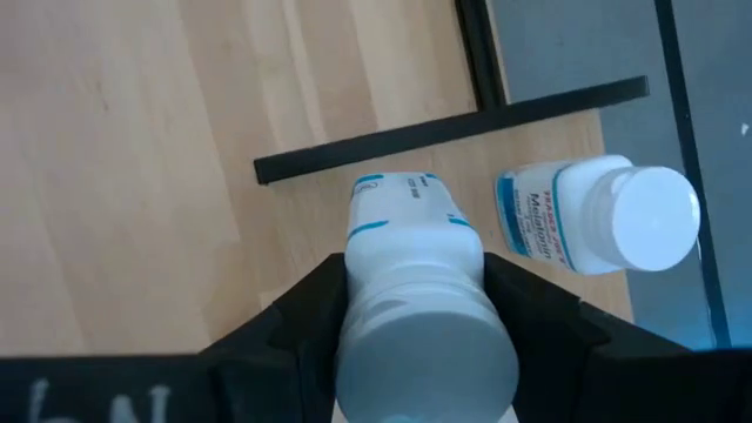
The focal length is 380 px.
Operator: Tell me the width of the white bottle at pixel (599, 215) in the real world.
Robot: Probably around 4.9 centimetres.
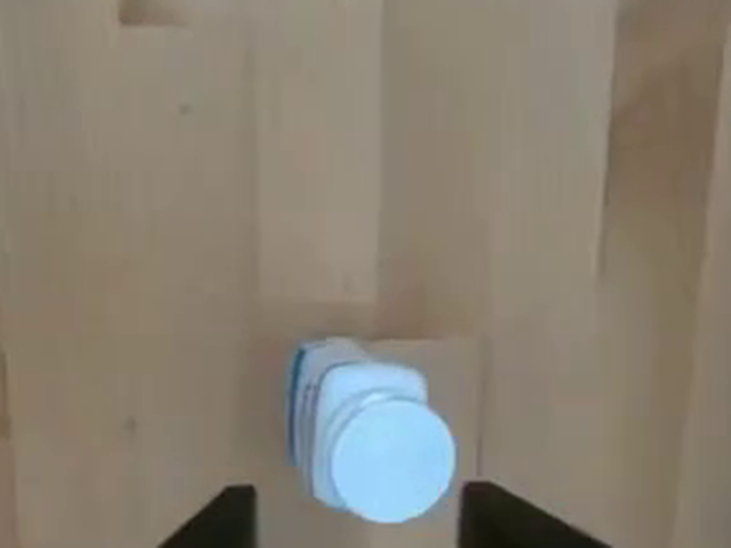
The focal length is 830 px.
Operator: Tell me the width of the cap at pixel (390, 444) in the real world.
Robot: Probably around 3.8 centimetres.
